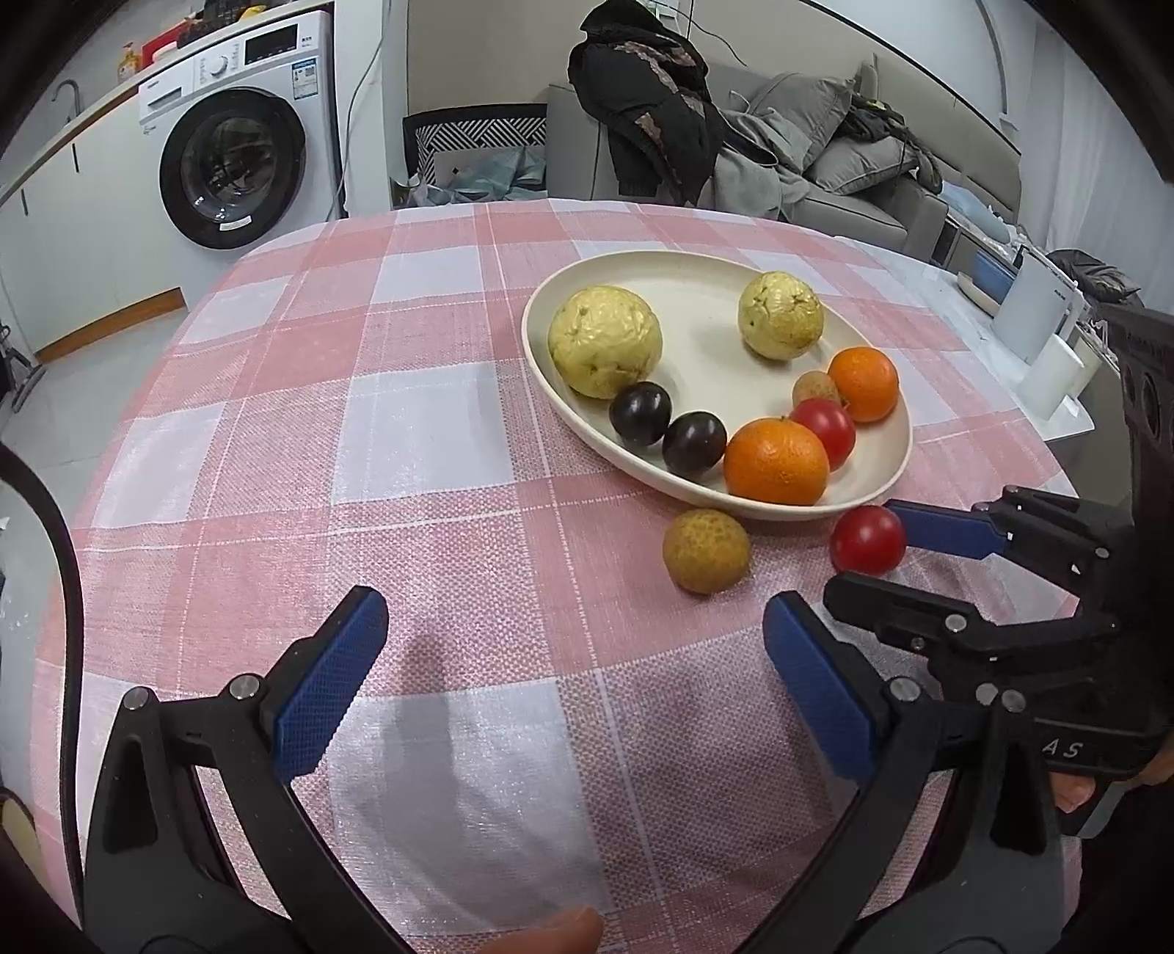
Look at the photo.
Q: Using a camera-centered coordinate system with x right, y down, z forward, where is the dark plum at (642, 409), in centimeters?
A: (2.4, -1.8, 16.3)
